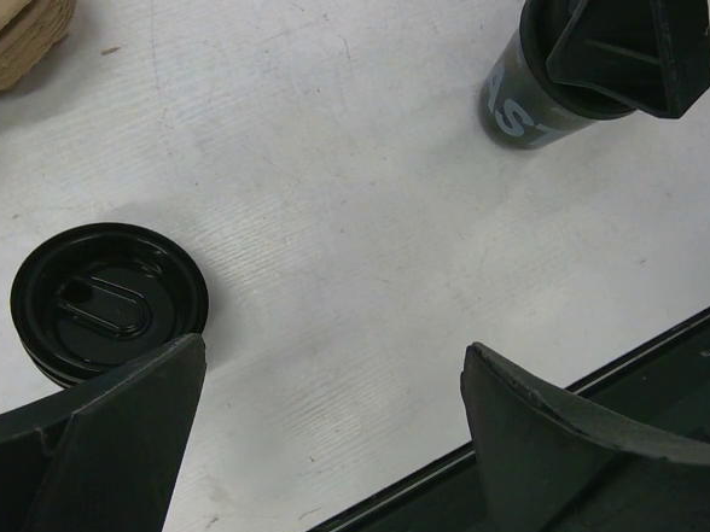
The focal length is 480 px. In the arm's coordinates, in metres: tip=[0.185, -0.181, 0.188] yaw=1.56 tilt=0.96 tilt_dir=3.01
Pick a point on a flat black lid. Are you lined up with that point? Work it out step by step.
Flat black lid: at (109, 302)
Where the gripper would land if lowered vertically: (301, 337)
Offset right in the picture ≈ -0.105 m
Offset up in the picture ≈ 0.020 m
Picture right, in the arm's axes = (cos(yaw), sin(yaw)) = (cos(1.56), sin(1.56)) = (0.011, 1.000)
Picture up, in the arm's axes = (-sin(yaw), cos(yaw)) = (-1.000, 0.011)
Move = offset right * picture right + offset up * picture up = -0.105 * (0.011, 1.000) + 0.020 * (-1.000, 0.011) = (-0.021, -0.105) m
Goal = tip + move = (0.185, -0.181) + (-0.021, -0.105) = (0.164, -0.286) m
Distance to move = sqrt((-0.021)^2 + (-0.105)^2) = 0.107 m
Lined up (within 0.02 m)? 0.107 >= 0.02, so no
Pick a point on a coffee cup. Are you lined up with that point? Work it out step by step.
Coffee cup: at (517, 105)
Where the gripper would land if lowered vertically: (301, 337)
Offset right in the picture ≈ 0.123 m
Offset up in the picture ≈ 0.140 m
Picture right, in the arm's axes = (cos(yaw), sin(yaw)) = (cos(1.56), sin(1.56)) = (0.011, 1.000)
Picture up, in the arm's axes = (-sin(yaw), cos(yaw)) = (-1.000, 0.011)
Move = offset right * picture right + offset up * picture up = 0.123 * (0.011, 1.000) + 0.140 * (-1.000, 0.011) = (-0.139, 0.125) m
Goal = tip + move = (0.185, -0.181) + (-0.139, 0.125) = (0.046, -0.056) m
Distance to move = sqrt((-0.139)^2 + 0.125^2) = 0.187 m
Lined up (within 0.02 m)? 0.187 >= 0.02, so no
